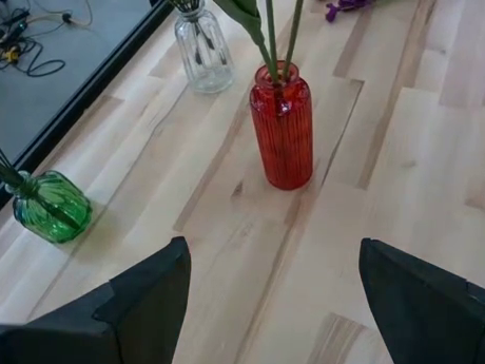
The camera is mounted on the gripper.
If the picture were flipped upside down, would the green vase seen at [53, 206] be above the red vase seen at [282, 125]?
Answer: yes
Looking through the camera, which side of the green vase seen at [53, 206] does the red vase seen at [282, 125] sit on, right or left?
Answer: right
Using top-left origin pixel coordinates, which of the green vase seen at [53, 206] or the red vase seen at [282, 125] has the minimum vertical coordinate?
Answer: the red vase
To shift the view from the red vase seen at [282, 125] toward the green vase seen at [53, 206], should the camera pan left or right?
Answer: left
